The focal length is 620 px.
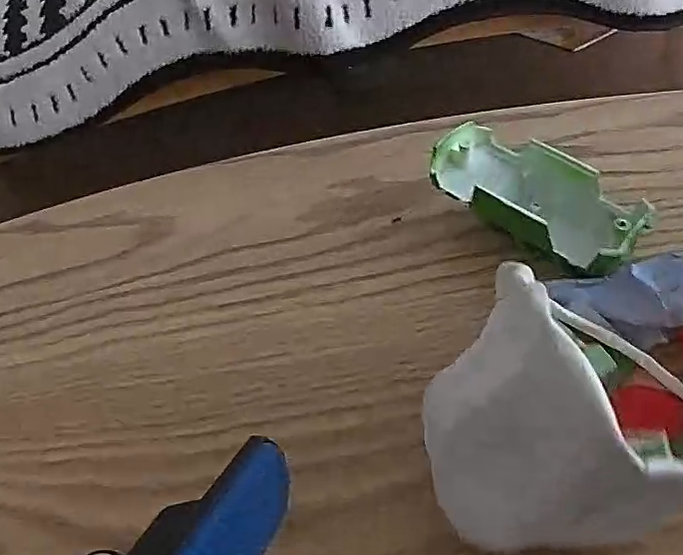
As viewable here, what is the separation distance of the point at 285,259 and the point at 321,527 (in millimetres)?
110

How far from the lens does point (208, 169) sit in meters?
0.30

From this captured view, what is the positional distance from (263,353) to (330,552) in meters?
0.07

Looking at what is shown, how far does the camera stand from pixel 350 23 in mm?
680

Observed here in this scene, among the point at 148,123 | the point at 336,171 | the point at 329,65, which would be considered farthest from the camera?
the point at 148,123

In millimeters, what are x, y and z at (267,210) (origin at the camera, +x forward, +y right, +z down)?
(264, -33, -28)

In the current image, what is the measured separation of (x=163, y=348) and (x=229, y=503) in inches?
5.31

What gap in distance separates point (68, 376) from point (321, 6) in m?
0.56

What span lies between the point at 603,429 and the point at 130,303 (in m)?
0.20

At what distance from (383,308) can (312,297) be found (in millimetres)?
28

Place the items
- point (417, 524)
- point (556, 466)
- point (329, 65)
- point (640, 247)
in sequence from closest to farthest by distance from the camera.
1. point (556, 466)
2. point (417, 524)
3. point (640, 247)
4. point (329, 65)

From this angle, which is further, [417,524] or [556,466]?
[417,524]

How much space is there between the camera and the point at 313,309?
8.59 inches

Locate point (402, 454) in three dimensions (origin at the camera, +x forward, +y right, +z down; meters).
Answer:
(0.170, 0.016, 0.051)

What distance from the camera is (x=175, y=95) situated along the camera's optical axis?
29.82 inches

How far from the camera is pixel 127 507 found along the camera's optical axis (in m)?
0.18

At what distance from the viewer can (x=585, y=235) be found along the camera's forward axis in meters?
0.19

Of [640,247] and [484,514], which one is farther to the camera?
[640,247]

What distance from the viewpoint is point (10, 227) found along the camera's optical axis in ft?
1.02

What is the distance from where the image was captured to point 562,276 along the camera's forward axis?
20.1 cm

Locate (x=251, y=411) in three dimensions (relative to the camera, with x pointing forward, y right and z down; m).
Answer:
(0.193, -0.030, 0.042)

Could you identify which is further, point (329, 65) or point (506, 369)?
point (329, 65)

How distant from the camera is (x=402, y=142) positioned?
0.28 metres
